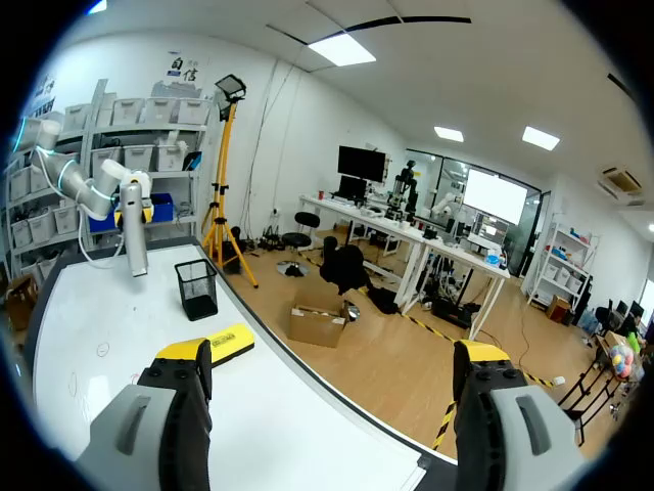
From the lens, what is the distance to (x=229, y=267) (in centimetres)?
206.4

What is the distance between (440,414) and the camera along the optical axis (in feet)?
2.906

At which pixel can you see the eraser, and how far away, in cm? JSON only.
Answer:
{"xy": [219, 346], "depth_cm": 29.5}

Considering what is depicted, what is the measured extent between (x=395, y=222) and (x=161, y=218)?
7.204 ft

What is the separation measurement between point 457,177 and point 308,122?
3957 mm

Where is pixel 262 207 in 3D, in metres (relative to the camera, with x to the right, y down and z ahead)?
(-0.967, -0.591, 2.811)

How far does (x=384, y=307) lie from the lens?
189.0cm

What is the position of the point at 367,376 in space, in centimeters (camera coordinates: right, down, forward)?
(21.7, 79.2, 117.3)

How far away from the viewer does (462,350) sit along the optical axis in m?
0.079

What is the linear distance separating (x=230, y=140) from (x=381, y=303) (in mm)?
2464

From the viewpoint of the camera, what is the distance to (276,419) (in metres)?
0.224

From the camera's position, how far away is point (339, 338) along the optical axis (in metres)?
1.484

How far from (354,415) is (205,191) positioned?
2.530 meters

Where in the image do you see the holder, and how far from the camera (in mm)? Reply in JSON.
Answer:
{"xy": [197, 288], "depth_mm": 349}

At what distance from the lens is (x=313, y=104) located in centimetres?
275.5

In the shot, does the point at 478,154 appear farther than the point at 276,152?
Yes

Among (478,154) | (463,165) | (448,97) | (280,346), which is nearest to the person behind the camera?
(280,346)

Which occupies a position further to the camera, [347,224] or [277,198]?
[347,224]

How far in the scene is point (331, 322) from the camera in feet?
4.252
